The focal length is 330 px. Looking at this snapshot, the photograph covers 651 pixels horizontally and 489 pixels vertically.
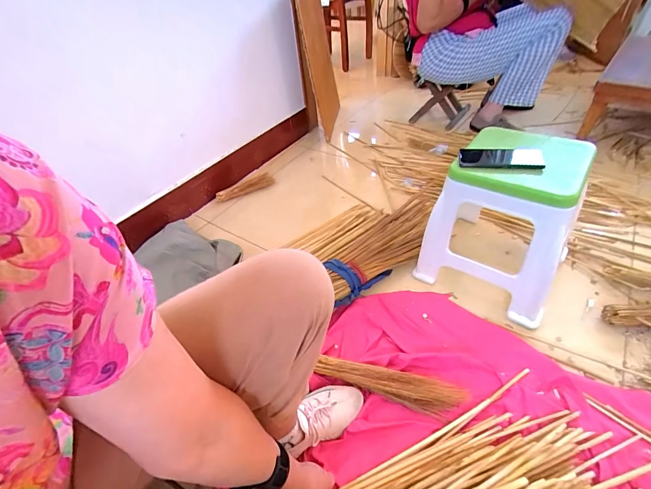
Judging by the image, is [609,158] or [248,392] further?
[609,158]

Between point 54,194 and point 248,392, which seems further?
point 248,392

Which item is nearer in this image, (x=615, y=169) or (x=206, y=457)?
(x=206, y=457)

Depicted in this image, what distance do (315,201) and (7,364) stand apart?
1.167 meters

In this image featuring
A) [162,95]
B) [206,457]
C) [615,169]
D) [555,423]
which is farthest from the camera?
[615,169]

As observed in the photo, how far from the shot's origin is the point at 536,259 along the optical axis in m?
0.694

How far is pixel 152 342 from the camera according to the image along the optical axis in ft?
0.735

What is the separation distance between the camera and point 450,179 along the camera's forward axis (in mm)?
706

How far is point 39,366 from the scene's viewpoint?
16.6 centimetres

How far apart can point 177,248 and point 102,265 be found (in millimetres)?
916

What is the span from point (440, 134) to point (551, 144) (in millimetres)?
905

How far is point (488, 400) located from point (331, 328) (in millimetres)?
363

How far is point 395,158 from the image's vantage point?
4.737ft

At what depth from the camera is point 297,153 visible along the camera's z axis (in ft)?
5.098

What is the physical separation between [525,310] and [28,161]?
0.892 metres

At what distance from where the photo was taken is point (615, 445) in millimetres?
588

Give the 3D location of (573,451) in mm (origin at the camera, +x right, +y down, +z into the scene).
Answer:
(434, 362, 580)

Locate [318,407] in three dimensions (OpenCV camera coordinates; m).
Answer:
(-0.014, 0.307, 0.624)

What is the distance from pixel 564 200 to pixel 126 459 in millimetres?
758

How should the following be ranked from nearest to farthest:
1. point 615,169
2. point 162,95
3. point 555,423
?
point 555,423
point 162,95
point 615,169

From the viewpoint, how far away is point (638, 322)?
28.91 inches

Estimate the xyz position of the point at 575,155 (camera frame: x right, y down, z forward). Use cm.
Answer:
(51.7, -18.5, 68.5)

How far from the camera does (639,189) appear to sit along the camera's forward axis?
1.110 meters
